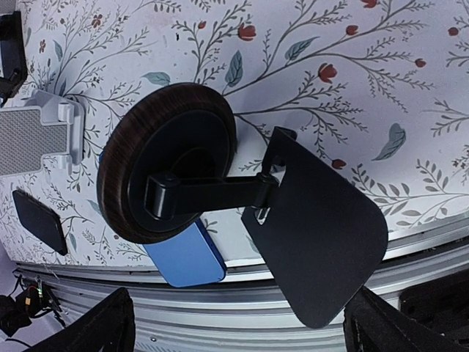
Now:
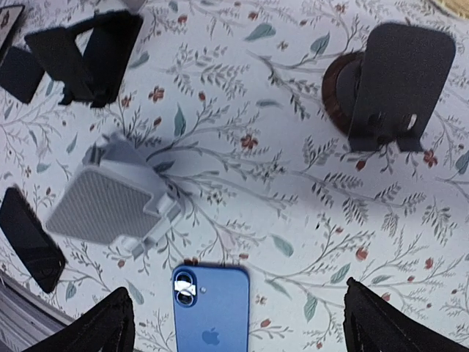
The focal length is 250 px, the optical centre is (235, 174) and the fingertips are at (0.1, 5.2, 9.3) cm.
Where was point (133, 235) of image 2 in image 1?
[53, 150]
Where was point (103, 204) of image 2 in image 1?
[7, 135]
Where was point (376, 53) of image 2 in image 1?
out of view
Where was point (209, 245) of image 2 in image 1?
[109, 122]
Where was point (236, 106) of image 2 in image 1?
[81, 7]
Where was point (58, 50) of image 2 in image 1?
out of view
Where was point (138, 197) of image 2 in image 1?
[28, 115]
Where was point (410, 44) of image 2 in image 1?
out of view
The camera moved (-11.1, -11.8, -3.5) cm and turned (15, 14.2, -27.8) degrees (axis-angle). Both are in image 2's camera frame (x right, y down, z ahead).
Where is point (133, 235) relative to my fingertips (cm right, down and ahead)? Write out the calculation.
In image 1: (53, 150)
Lens distortion: too large to triangulate
Estimated depth ≈ 19.3 cm
Right of the camera ≈ -8.5 cm
Down from the camera ≈ 5.1 cm
Offset = (right, down, depth) − fingertips = (-8.5, 5.1, 19.3) − (0.1, 5.2, 9.3) = (-8.6, -0.1, 10.0) cm
Would closing now pinch that exact spot? no
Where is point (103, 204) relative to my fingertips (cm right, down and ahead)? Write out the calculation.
In image 1: (7, 135)
Lens distortion: too large to triangulate
Estimated depth ≈ 15.4 cm
Right of the camera ≈ -9.0 cm
Down from the camera ≈ 2.0 cm
Offset = (right, down, depth) − fingertips = (-9.0, 2.0, 15.4) − (0.1, 5.2, 9.3) = (-9.1, -3.2, 6.1) cm
Would closing now pinch that exact spot? no
